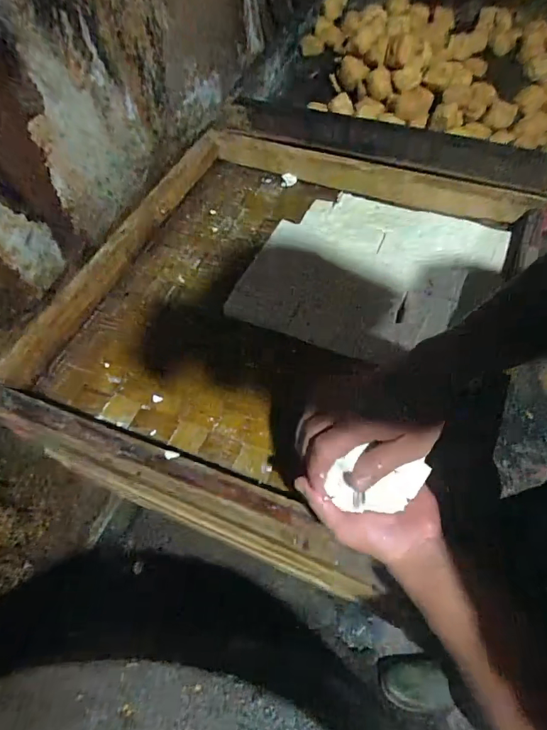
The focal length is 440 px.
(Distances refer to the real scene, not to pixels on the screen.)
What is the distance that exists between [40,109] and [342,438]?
3.034ft

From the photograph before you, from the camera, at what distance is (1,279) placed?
3.074 feet

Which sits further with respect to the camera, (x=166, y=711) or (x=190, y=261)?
(x=190, y=261)

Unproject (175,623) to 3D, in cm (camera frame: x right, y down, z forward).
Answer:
(-27.4, 73.7, 124.9)

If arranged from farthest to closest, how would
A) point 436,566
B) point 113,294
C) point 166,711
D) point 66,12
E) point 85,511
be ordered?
point 85,511, point 66,12, point 113,294, point 166,711, point 436,566

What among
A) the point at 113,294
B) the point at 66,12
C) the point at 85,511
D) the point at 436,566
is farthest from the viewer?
the point at 85,511

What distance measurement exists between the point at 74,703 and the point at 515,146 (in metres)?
1.023

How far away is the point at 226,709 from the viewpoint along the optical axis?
56.5 centimetres

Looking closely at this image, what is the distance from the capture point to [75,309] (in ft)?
2.180

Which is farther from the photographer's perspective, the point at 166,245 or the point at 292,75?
the point at 292,75

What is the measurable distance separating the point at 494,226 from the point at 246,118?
45.9cm

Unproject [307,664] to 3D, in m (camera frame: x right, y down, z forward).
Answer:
(0.089, 0.750, 1.056)

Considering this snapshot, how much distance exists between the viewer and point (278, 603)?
1.206 meters

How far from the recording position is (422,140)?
0.705 m

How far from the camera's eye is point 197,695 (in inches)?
22.76

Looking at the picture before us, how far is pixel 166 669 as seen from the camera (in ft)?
1.988

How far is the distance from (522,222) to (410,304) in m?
0.231

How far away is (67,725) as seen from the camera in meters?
0.576

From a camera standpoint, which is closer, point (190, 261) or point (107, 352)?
point (107, 352)

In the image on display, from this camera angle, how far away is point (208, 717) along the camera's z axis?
0.563 metres

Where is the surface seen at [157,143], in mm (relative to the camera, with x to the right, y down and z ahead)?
(-279, -544, 1183)

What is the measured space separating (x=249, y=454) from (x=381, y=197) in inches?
20.04

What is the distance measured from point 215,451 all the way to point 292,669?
2.727ft
